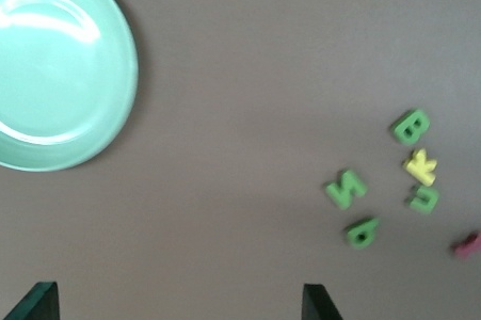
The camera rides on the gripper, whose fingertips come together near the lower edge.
tool tip to the green plate at (26, 52), distance please
Roughly is fine.
That's about 32 cm.

Left of the end effector or right of it, where's the green letter at (350, 186)?
For the green letter at (350, 186), it's right.

So how far away from us is the green letter at (350, 186) in this picture? Roughly is fine.
42 cm or so.

